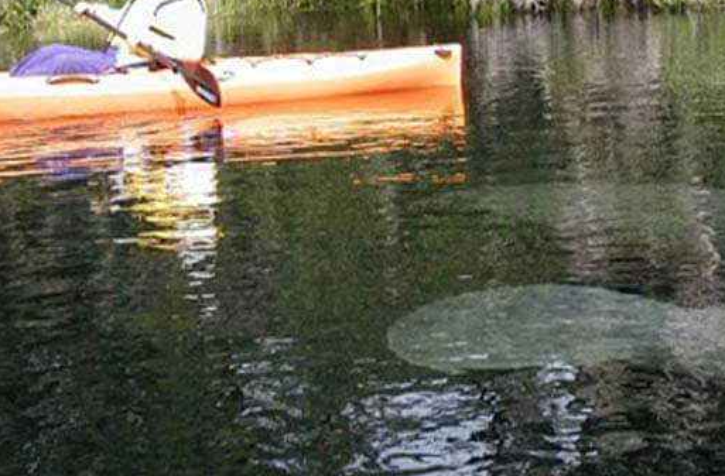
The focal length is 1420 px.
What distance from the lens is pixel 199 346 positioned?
565cm

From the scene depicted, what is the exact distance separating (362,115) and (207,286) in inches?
249

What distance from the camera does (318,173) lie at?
9.63 m

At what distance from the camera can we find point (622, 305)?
6.02 metres

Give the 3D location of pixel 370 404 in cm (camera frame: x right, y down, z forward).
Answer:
(3, 58, 494)

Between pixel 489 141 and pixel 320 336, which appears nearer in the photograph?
pixel 320 336

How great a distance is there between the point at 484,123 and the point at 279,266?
5226mm

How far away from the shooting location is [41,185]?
9497 millimetres

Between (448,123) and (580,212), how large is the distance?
408cm

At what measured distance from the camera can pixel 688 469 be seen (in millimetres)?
4294

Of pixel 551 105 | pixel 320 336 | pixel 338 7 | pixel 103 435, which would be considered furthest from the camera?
pixel 338 7

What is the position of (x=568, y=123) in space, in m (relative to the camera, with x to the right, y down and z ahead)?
(1.69, -0.94, 11.63)

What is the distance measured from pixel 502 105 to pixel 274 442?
8.72m

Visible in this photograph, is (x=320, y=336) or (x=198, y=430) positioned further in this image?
(x=320, y=336)

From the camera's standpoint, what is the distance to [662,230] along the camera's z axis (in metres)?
7.50

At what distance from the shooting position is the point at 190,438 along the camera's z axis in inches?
184

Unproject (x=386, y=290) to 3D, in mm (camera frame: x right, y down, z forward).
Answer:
(108, 236, 6414)

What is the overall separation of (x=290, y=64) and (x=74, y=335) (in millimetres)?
7761

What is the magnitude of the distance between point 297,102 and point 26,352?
7.97 m

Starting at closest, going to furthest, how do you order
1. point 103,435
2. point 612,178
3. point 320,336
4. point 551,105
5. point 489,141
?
point 103,435 → point 320,336 → point 612,178 → point 489,141 → point 551,105

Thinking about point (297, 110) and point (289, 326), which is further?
point (297, 110)

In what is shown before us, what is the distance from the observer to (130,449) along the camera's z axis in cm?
460

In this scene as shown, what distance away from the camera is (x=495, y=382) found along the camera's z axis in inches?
202
